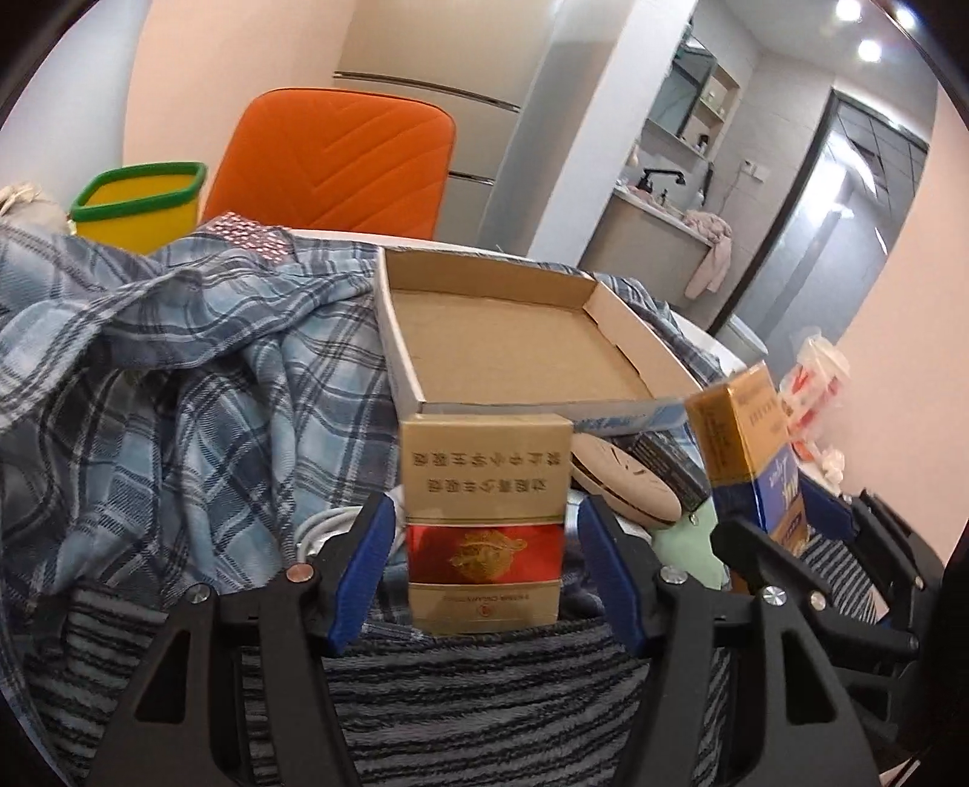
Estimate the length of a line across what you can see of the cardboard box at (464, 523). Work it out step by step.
True size ≈ 5.3 cm
Edge pixels: (408, 524), (563, 523)
Size in the image = √((563 − 408)² + (524 − 523)²) = 155 px
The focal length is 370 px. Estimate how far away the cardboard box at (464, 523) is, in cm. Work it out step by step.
Distance from the camera = focal length × true size ÷ size in the image = 370 × 5.3 ÷ 155 = 12.7 cm
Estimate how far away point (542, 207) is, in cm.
118.9
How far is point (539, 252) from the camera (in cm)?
130.2
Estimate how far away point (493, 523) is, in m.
0.12
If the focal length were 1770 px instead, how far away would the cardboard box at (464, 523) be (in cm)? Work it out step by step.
Distance from the camera = focal length × true size ÷ size in the image = 1770 × 5.3 ÷ 155 = 60.5 cm
